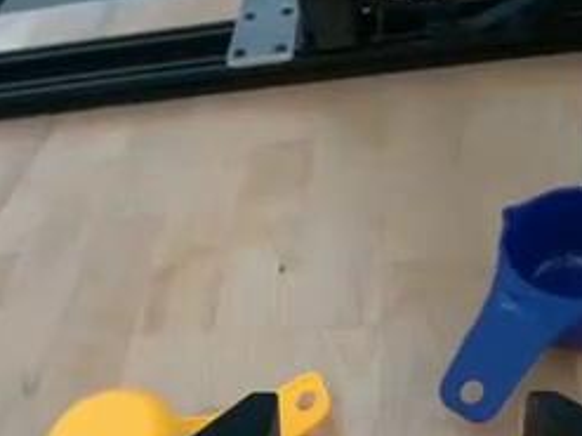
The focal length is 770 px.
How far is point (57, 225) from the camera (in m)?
0.499
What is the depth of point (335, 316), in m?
0.408
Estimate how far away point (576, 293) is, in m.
0.372
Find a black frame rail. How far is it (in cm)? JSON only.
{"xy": [55, 57], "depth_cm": 61.1}
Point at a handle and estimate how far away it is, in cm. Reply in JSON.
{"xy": [486, 364], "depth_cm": 33.2}
